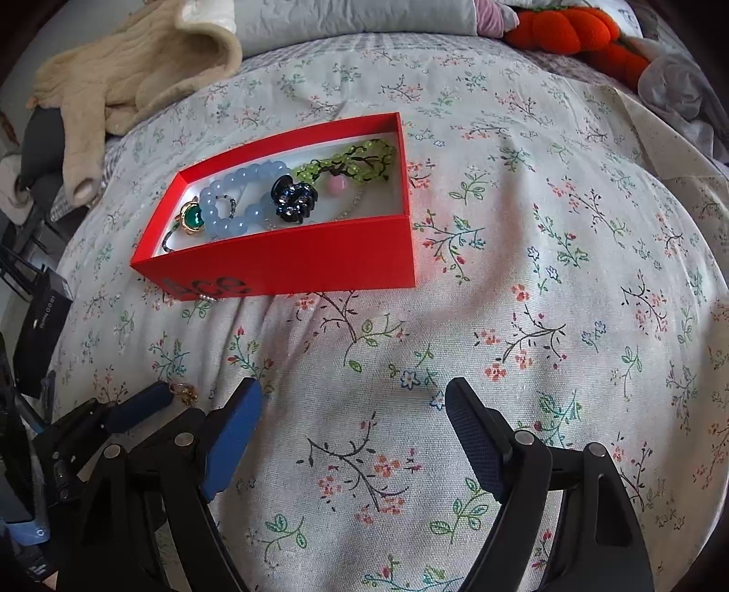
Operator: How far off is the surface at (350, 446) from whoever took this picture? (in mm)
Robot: 121 mm
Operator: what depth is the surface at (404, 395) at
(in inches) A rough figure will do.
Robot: 5 in
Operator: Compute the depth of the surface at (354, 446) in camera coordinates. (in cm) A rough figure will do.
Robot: 12 cm
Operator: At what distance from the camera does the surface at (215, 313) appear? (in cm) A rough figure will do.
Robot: 18 cm
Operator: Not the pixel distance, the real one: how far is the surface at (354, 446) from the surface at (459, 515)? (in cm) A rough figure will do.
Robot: 6 cm
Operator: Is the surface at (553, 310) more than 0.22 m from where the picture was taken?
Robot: no
